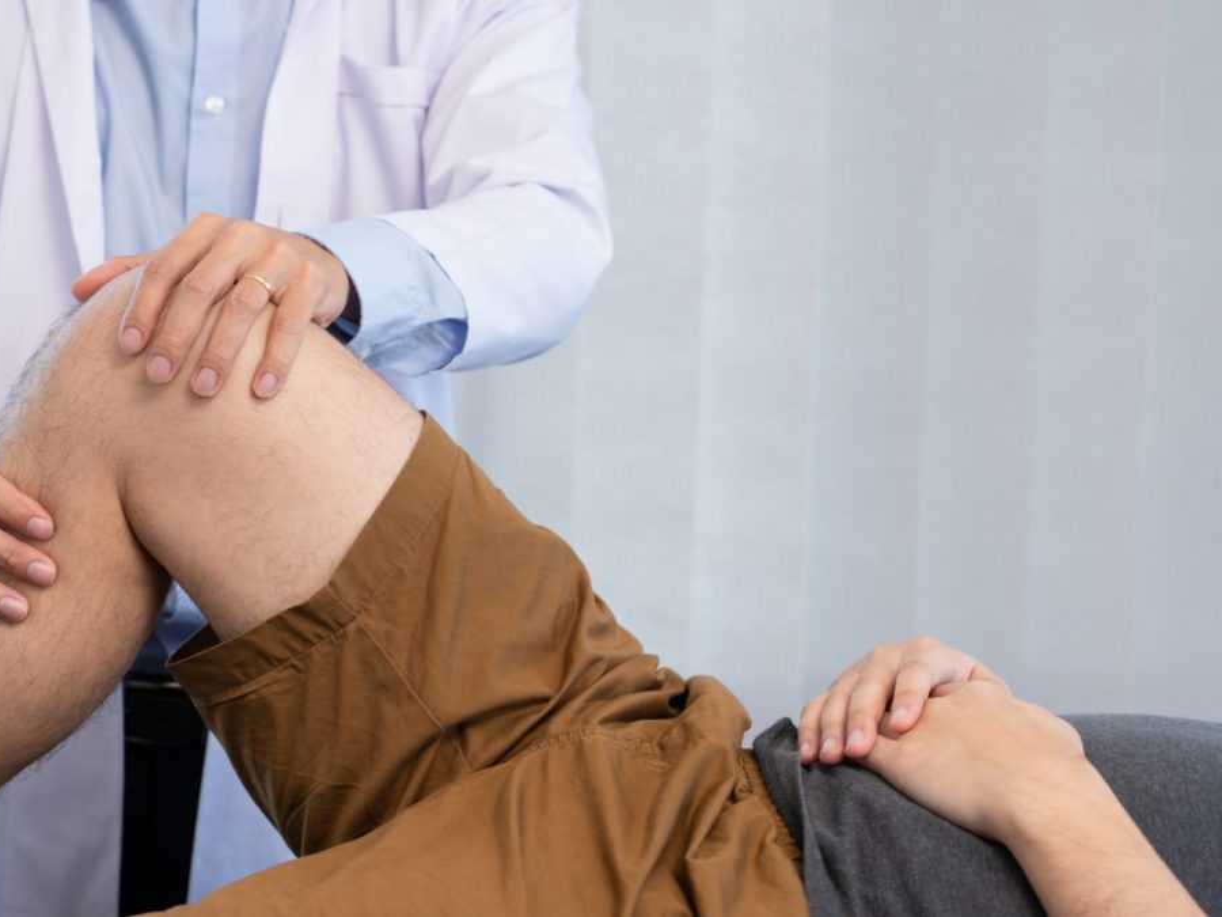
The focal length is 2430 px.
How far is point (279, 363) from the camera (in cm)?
136.3
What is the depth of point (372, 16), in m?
1.847
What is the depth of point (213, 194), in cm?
177.7
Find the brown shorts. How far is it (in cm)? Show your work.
Location: (484, 732)
Endpoints: (201, 635), (797, 855)
Span in the image = √((797 - 201)² + (855 - 635)²) = 635 px
Real span ≈ 35.9 cm
Distance from the camera = focal length · real span / span in the image = 2430 · 35.9 / 635 = 137.4 cm
